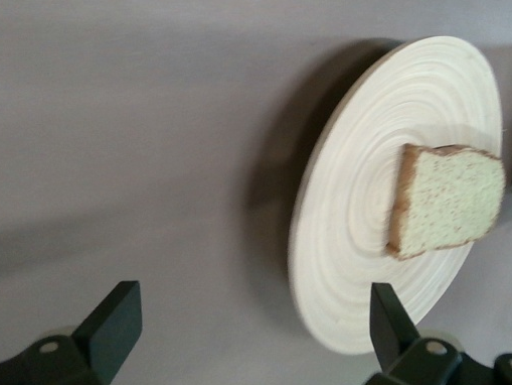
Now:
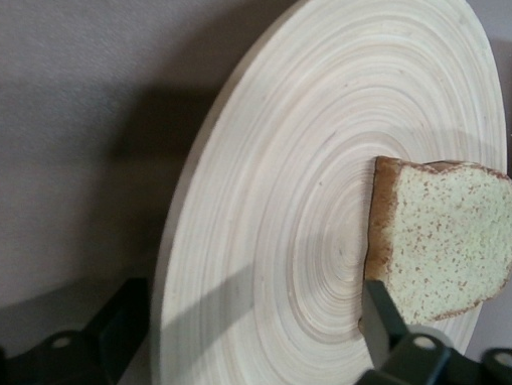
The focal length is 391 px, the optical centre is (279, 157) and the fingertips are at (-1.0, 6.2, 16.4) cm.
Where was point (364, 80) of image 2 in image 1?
[401, 99]
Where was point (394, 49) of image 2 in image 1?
[422, 79]
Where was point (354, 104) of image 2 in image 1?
[393, 113]
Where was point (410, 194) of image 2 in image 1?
[425, 168]
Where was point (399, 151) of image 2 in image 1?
[421, 140]
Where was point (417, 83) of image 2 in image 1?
[436, 96]
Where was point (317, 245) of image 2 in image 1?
[364, 198]
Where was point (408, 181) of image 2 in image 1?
[424, 161]
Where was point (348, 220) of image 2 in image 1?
[384, 183]
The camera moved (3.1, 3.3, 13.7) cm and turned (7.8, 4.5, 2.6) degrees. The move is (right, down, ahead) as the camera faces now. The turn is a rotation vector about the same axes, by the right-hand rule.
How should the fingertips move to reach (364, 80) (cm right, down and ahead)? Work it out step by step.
In image 1: (401, 99)
Lens distortion: small
Corrected for the turn = (401, 99) rotated by (-7.8, -4.5, -2.6) degrees = (365, 149)
Disparity in y = 149 - 80 = 69 px
Pixels from centre = 149 - 157 = -8 px
Depth = (focal length · move down - pixels from centre · move ahead) / disparity = (391 · 3.3 - (-8) · 13.7) / 69 = (1290.3 - (-109.6)) / 69 = 1399.9 / 69 = 20.3 cm
Right of the camera = (x - centre x) · depth / focal length = (364 - 279) · 20.3 / 391 = 4.4 cm
Down from the camera = (y - centre y) · depth / focal length = (80 - 157) · 20.3 / 391 = -4.0 cm
Offset = (right, down, depth) - fingertips = (4.4, -4.0, 20.3) - (-1.0, 6.2, 16.4) = (5.4, -10.2, 3.9) cm
Between the fingers? no
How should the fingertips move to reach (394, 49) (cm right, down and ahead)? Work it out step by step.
In image 1: (422, 79)
Lens distortion: small
Corrected for the turn = (422, 79) rotated by (-7.8, -4.5, -2.6) degrees = (383, 129)
Disparity in y = 129 - 49 = 80 px
Pixels from centre = 129 - 157 = -28 px
Depth = (focal length · move down - pixels from centre · move ahead) / disparity = (391 · 3.3 - (-28) · 13.7) / 80 = (1290.3 - (-383.6)) / 80 = 1673.9 / 80 = 20.9 cm
Right of the camera = (x - centre x) · depth / focal length = (394 - 279) · 20.9 / 391 = 6.1 cm
Down from the camera = (y - centre y) · depth / focal length = (49 - 157) · 20.9 / 391 = -5.8 cm
Offset = (right, down, depth) - fingertips = (6.1, -5.8, 20.9) - (-1.0, 6.2, 16.4) = (7.1, -12.0, 4.5) cm
Between the fingers? no
